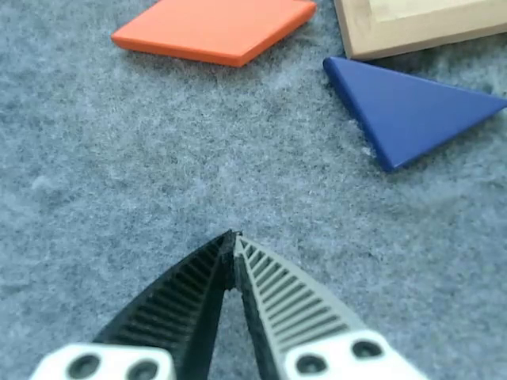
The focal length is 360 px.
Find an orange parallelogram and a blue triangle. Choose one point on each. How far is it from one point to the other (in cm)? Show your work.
Orange parallelogram: at (215, 28), depth ≈ 12.6 cm
Blue triangle: at (407, 107), depth ≈ 12.0 cm
Difference across the image ≈ 7.1 cm
Depth difference = 12.6 - 12.0 = 0.6 cm
Straight-line distance = √(difference across the image² + depth difference²) = √(7.1² + 0.6²) = 7.1 cm
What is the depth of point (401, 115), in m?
0.120
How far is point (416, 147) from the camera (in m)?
0.119
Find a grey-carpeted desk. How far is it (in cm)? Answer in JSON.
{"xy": [102, 165], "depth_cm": 13.6}
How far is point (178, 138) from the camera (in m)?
0.135
